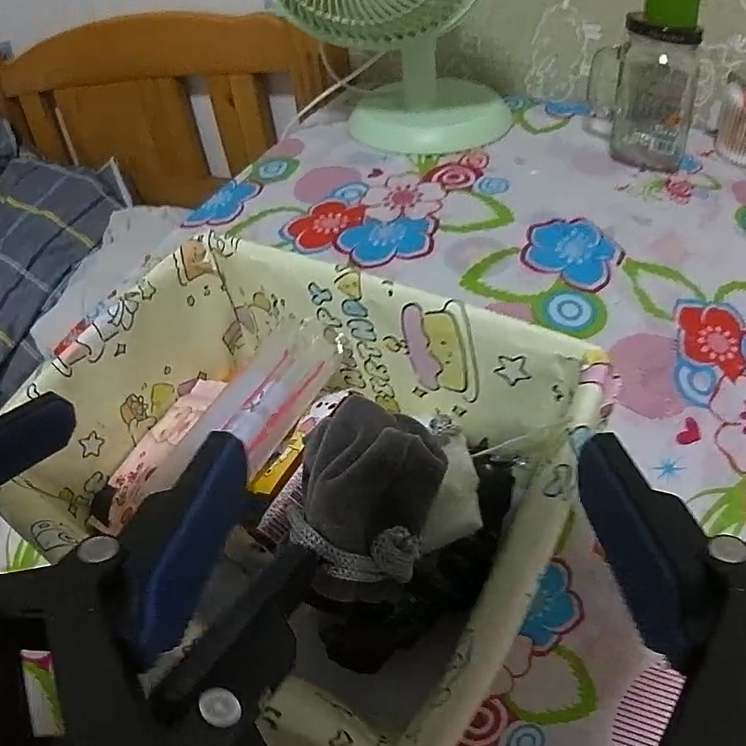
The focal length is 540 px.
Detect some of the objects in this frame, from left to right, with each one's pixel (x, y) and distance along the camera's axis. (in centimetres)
gray velvet pouch: [374, 475]; 13.2 cm
glass mason jar: [649, 104]; 41.5 cm

